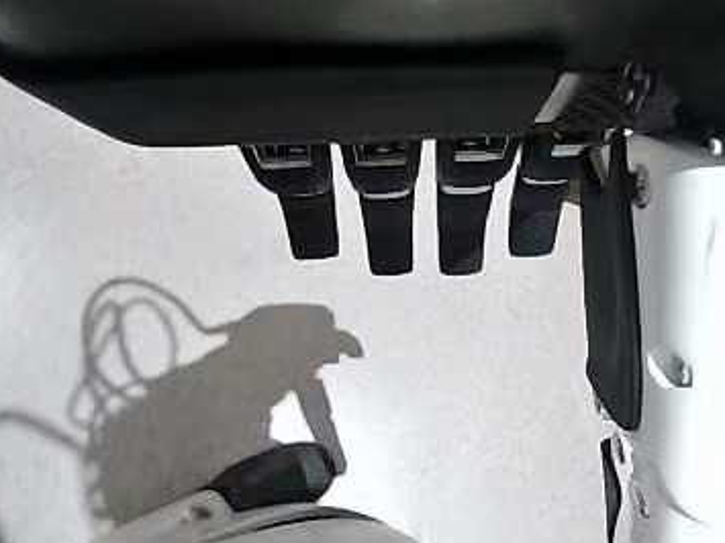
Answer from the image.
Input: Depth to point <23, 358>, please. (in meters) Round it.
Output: 0.53
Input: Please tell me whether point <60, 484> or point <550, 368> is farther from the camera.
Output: point <550, 368>
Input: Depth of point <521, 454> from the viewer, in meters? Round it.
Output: 0.57
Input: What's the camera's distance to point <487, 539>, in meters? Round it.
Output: 0.55
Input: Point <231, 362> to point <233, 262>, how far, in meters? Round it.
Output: 0.09
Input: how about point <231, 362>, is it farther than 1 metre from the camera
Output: No.
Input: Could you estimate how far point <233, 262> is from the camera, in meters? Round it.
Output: 0.58
